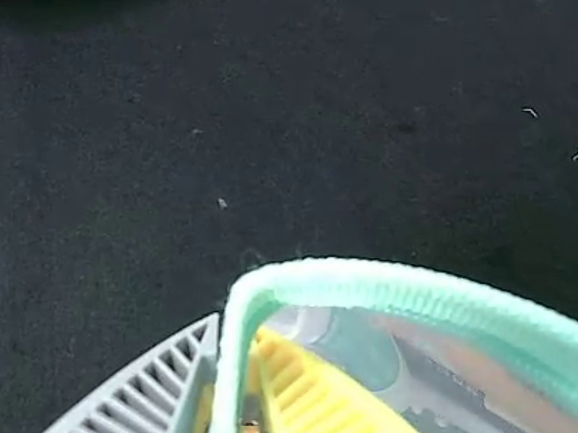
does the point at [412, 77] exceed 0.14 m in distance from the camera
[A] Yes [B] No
A
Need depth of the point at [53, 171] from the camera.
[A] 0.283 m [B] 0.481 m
A
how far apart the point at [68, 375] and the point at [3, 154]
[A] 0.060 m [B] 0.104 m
B
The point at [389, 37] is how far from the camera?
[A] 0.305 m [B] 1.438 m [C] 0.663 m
A
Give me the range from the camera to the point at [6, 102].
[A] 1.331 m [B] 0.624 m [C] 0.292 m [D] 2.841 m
C
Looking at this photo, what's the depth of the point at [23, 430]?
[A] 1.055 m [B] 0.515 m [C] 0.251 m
C
